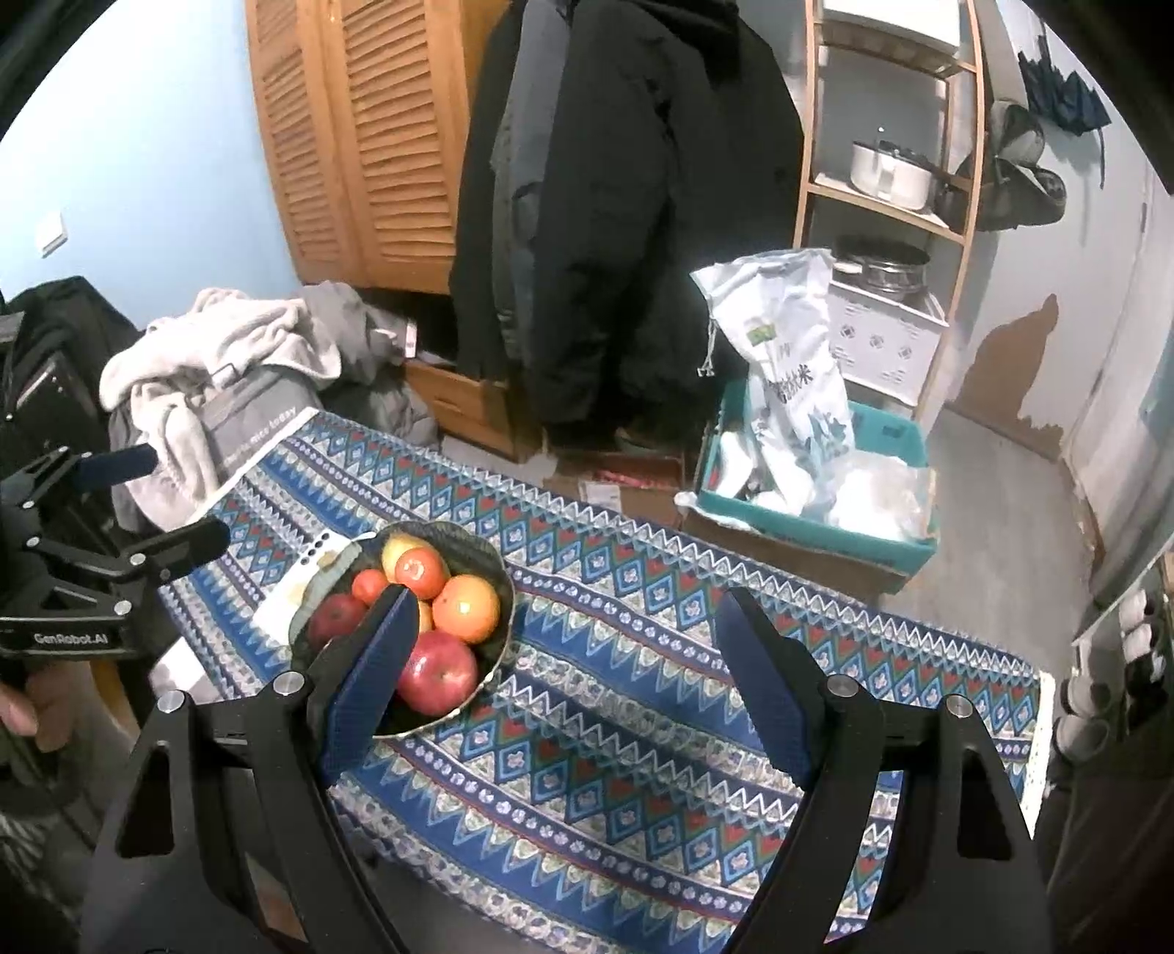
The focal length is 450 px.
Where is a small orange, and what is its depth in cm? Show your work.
Pixel: (467, 607)
Opposite edges: (440, 593), (497, 622)
Apparent span = √((497 − 440)² + (622 − 593)²) = 64 px
True span ≈ 5.8 cm
Depth = focal length × true span / apparent span = 450 × 5.8 / 64 = 40.8 cm
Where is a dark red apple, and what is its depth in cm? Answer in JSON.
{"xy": [438, 677], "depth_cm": 32.1}
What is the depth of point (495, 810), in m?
0.28
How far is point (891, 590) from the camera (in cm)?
51.3
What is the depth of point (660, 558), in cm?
44.9
